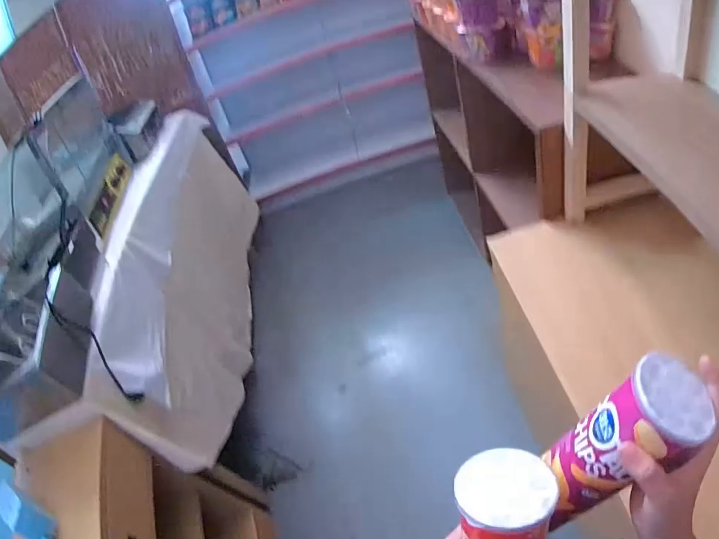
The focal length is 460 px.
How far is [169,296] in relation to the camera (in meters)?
1.369

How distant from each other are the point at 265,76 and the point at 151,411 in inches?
69.76

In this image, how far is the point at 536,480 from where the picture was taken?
0.263 metres

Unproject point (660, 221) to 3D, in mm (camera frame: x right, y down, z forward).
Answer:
(639, -122, 829)

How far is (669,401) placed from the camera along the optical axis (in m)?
0.226

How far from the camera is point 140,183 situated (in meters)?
1.458

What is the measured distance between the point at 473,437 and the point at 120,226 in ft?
4.264

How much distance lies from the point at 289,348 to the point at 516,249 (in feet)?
3.754

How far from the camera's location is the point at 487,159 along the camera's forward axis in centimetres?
134.5

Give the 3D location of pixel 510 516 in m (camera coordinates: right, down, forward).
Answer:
(0.087, 0.155, 0.244)

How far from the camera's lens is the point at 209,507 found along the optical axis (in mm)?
1120

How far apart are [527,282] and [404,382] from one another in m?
0.777

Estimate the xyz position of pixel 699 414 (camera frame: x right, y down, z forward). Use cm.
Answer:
(21.3, 9.2, 22.0)

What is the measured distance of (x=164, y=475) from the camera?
100.3 cm

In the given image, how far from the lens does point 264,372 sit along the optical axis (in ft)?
5.714

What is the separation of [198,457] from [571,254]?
1091 mm

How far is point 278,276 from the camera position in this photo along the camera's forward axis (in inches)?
84.79
